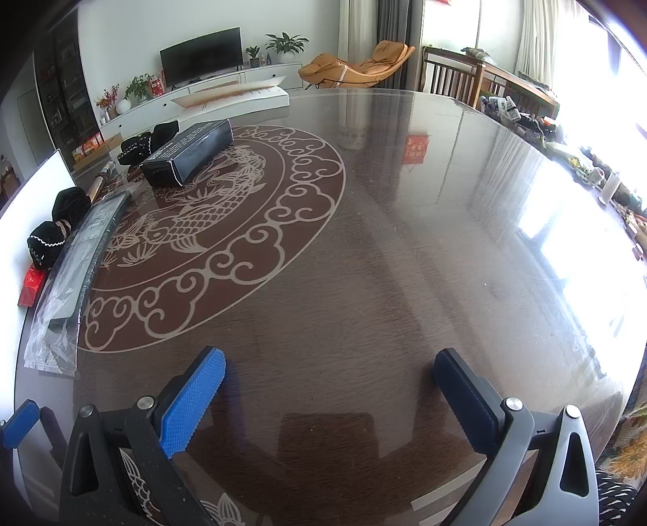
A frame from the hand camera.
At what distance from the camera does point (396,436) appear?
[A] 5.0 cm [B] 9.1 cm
[B]
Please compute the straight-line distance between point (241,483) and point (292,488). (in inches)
0.9 in.
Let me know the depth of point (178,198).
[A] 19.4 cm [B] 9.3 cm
[A]
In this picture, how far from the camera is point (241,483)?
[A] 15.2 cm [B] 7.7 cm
[B]
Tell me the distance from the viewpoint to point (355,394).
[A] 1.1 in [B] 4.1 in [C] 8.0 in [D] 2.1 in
[B]
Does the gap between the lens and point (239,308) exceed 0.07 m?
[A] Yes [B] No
[A]
